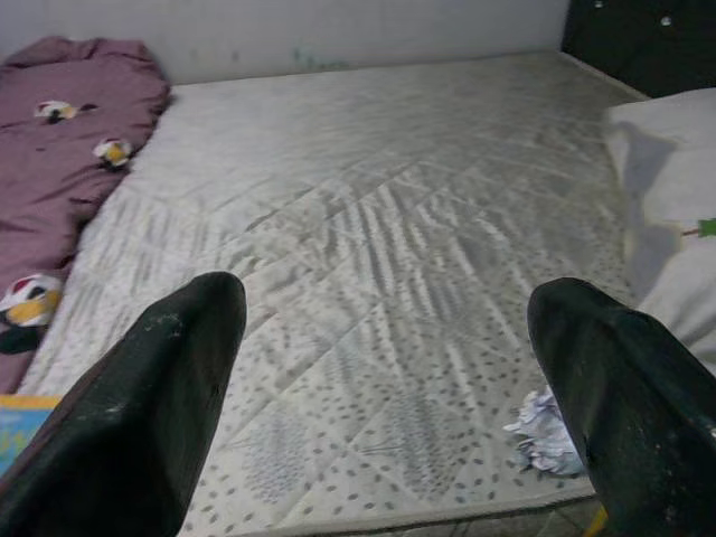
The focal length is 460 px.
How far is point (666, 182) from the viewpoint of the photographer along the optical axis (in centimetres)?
60.0

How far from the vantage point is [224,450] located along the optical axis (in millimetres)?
453

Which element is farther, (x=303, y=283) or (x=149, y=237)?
(x=149, y=237)

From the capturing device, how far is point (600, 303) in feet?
0.26

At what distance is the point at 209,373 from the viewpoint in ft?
0.27

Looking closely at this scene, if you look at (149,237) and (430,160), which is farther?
(430,160)

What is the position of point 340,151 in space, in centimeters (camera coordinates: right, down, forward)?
(-4.1, -24.3, 94.5)

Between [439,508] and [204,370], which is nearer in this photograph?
[204,370]

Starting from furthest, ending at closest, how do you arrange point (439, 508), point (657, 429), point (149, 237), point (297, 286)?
point (149, 237) → point (297, 286) → point (439, 508) → point (657, 429)

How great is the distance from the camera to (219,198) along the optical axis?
828 millimetres

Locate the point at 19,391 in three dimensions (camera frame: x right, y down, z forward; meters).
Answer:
(-0.389, 0.139, 0.521)

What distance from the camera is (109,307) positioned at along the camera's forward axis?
62.4 cm

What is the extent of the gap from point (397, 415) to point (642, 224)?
1.377 feet

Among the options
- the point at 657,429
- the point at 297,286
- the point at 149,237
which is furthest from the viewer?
the point at 149,237

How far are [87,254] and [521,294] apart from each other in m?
0.66

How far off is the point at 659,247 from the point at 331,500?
462 millimetres

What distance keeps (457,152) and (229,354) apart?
88.7cm

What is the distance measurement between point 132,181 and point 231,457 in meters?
0.66

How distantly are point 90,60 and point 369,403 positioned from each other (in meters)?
1.24

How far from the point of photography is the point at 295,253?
0.69 m

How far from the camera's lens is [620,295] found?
1.920 ft

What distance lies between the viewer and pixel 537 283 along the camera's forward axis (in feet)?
2.00

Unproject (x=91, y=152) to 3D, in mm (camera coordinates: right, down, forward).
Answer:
(-547, -237, 924)
